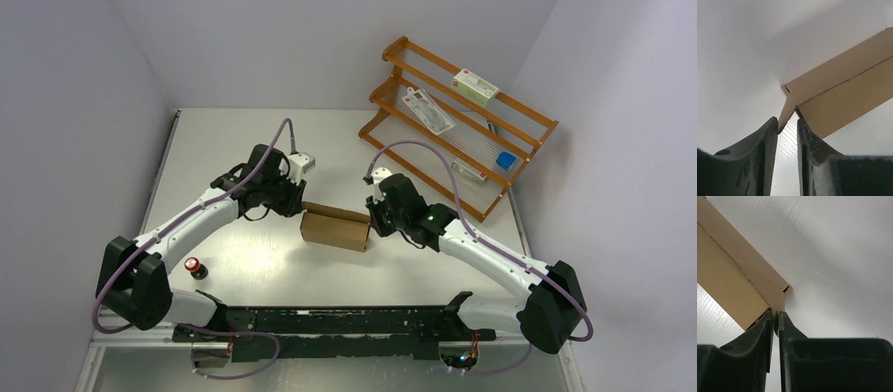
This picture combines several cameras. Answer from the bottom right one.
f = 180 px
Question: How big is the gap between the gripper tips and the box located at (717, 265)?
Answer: 7.3 centimetres

